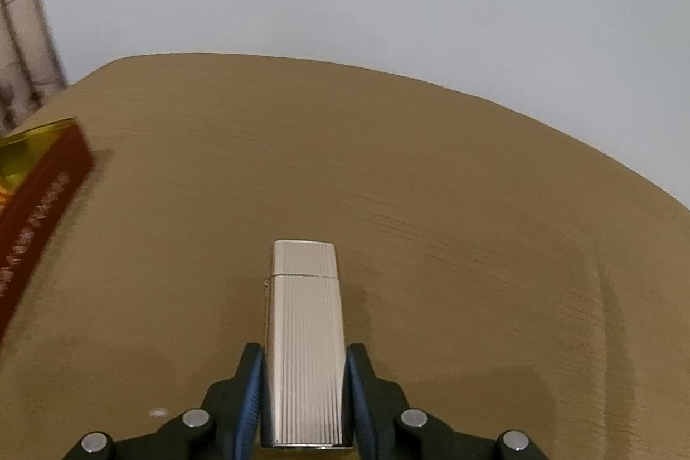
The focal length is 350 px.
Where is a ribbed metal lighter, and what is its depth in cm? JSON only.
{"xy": [307, 339], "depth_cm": 11.4}
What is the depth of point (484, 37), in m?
0.29
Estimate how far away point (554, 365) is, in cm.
14.2
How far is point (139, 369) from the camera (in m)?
0.15
